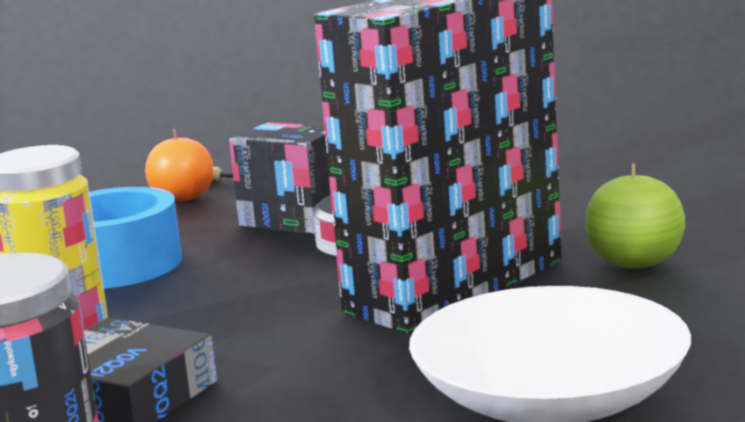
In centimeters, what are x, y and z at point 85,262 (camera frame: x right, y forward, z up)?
(-17.8, 80.7, -3.2)

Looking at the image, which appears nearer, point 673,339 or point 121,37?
point 673,339

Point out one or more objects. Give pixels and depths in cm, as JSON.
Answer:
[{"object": "box", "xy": [146, 368], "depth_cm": 73.7}]

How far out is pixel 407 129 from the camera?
80.4 centimetres

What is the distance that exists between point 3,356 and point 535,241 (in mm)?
412

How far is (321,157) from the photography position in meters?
1.044

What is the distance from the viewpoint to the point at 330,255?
0.983 metres

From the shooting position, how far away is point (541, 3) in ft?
2.875

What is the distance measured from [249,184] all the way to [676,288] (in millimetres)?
366

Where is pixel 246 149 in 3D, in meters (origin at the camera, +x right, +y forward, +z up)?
(-0.102, 1.054, 0.050)

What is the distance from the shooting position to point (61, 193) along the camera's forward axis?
78.6 cm

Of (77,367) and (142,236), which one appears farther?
(142,236)

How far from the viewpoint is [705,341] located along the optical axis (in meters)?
0.788

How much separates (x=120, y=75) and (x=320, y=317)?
3.230 feet

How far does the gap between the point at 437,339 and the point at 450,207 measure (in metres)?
0.115

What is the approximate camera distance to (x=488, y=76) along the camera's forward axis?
0.850m

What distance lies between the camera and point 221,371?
2.634 feet

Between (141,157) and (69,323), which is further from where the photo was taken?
(141,157)
